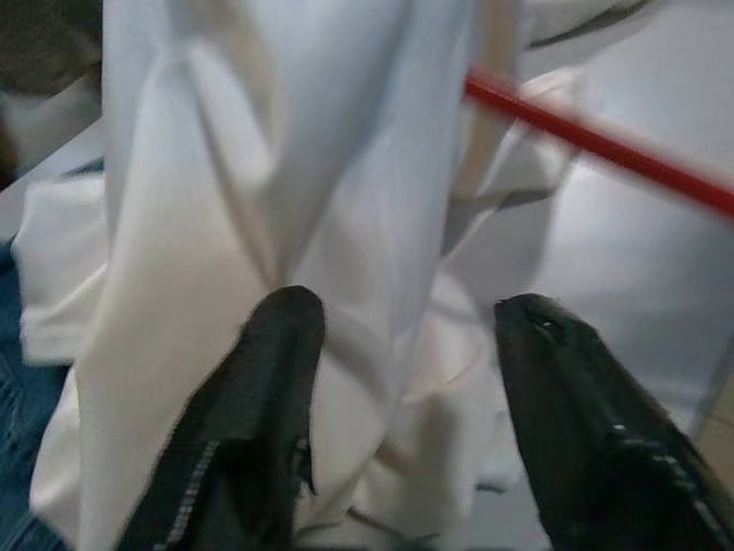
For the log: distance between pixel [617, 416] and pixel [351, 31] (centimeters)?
8.3 cm
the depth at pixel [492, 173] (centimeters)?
25.0 cm
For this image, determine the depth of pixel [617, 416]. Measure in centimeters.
6.2 cm
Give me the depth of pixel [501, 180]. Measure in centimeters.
25.0 cm
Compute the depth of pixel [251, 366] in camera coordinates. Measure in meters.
0.071 m
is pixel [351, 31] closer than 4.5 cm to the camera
nope
